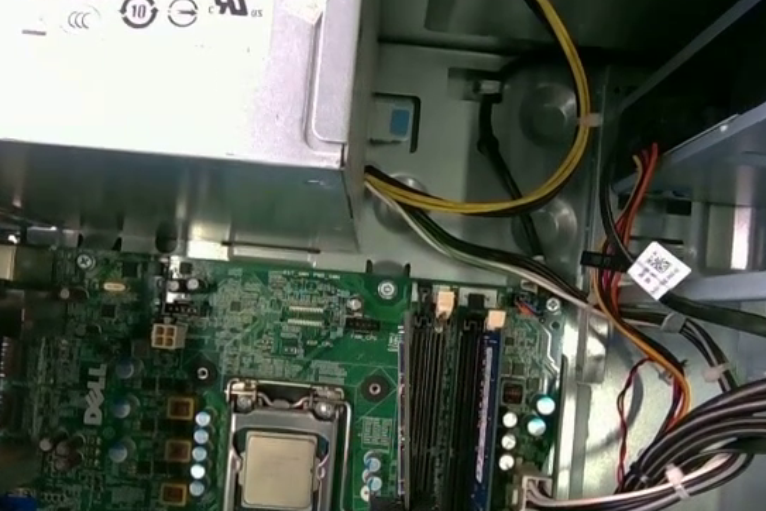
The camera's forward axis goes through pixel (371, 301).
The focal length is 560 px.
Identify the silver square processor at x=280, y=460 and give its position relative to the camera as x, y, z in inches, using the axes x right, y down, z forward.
[-1.5, 2.6, 9.3]
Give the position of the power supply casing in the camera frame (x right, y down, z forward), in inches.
[-1.6, -1.5, 4.1]
